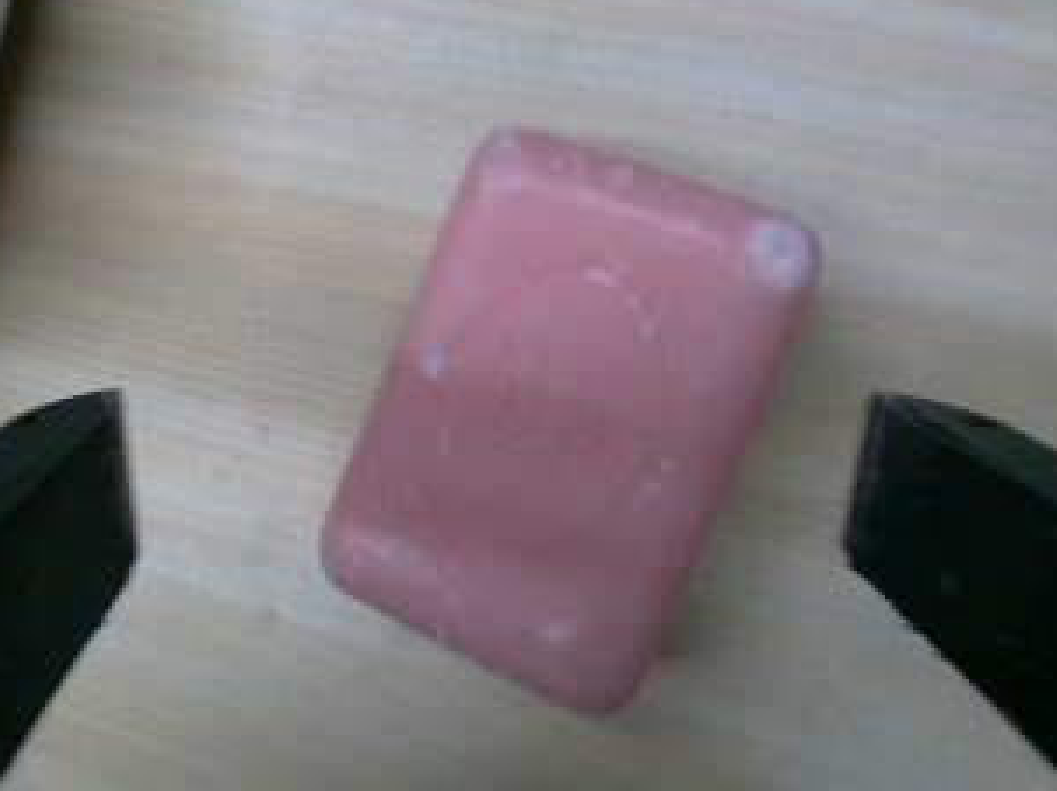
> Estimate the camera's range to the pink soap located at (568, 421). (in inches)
4.2 in
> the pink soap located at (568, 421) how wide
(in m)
0.050 m
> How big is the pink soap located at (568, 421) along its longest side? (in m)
0.074 m
